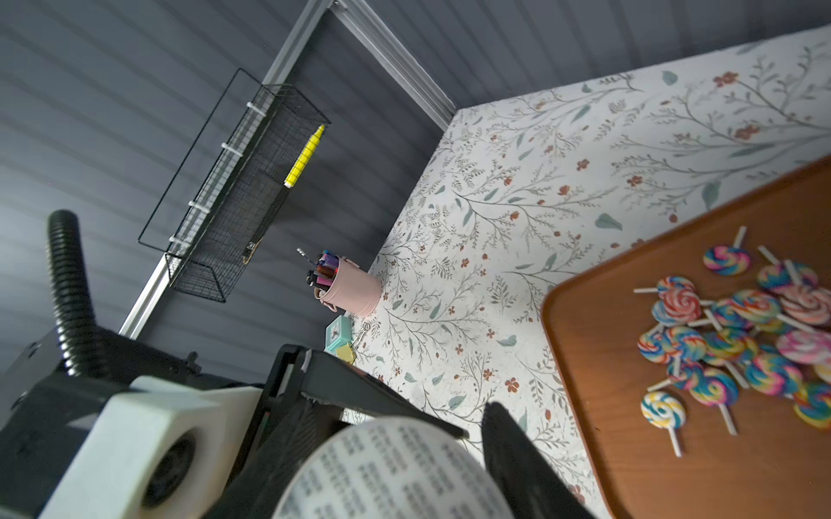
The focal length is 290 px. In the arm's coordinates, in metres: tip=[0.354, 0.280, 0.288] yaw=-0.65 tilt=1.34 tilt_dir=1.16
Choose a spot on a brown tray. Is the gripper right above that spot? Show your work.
Brown tray: at (723, 467)
Going straight down, the gripper lands at: (644, 504)
Gap right in the image: about 0.058 m
Gap up in the image: about 0.016 m
Image right, in the arm's axes = (cos(yaw), sin(yaw)) = (cos(-0.65), sin(-0.65)) = (0.796, -0.605)
Image up, in the arm's axes = (-sin(yaw), cos(yaw)) = (0.605, 0.796)
Move = gap right * image right + gap up * image up = 0.058 * (0.796, -0.605) + 0.016 * (0.605, 0.796) = (0.056, -0.022) m
Target = tip + move = (0.354, 0.280) + (0.056, -0.022) = (0.410, 0.258) m
Distance to move = sqrt(0.056^2 + (-0.022)^2) = 0.060 m
Lined up (within 0.02 m)? 0.060 >= 0.02, so no
